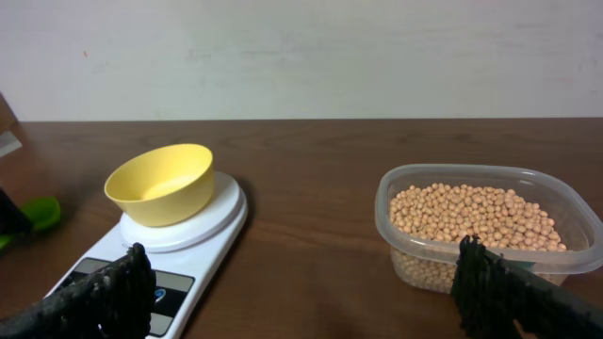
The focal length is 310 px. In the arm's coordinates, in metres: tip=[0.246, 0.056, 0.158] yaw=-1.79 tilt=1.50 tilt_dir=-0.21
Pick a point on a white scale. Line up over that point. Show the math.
White scale: at (187, 246)
Spot straight below the gripper: below the image
Gap right in the image ≈ -0.132 m
Gap up in the image ≈ 0.164 m
Image right, in the arm's axes = (cos(yaw), sin(yaw)) = (cos(-1.79), sin(-1.79)) = (-0.217, -0.976)
Image up, in the arm's axes = (-sin(yaw), cos(yaw)) = (0.976, -0.217)
Move = gap right × image right + gap up × image up = -0.132 × (-0.217, -0.976) + 0.164 × (0.976, -0.217) = (0.189, 0.093) m
New position = tip + move = (0.246, 0.056) + (0.189, 0.093) = (0.435, 0.149) m
Length of the move = √(0.189² + 0.093²) = 0.211 m
Lined up to begin with (within 0.02 m)? 0.211 ≥ 0.02, so no
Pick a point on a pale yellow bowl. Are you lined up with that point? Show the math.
Pale yellow bowl: at (157, 182)
Spot straight below the gripper: below the image
Gap right in the image ≈ -0.195 m
Gap up in the image ≈ 0.258 m
Image right, in the arm's axes = (cos(yaw), sin(yaw)) = (cos(-1.79), sin(-1.79)) = (-0.217, -0.976)
Image up, in the arm's axes = (-sin(yaw), cos(yaw)) = (0.976, -0.217)
Move = gap right × image right + gap up × image up = -0.195 × (-0.217, -0.976) + 0.258 × (0.976, -0.217) = (0.294, 0.134) m
New position = tip + move = (0.246, 0.056) + (0.294, 0.134) = (0.540, 0.190) m
Length of the move = √(0.294² + 0.134²) = 0.323 m
Lined up (within 0.02 m)? 0.323 ≥ 0.02, so no
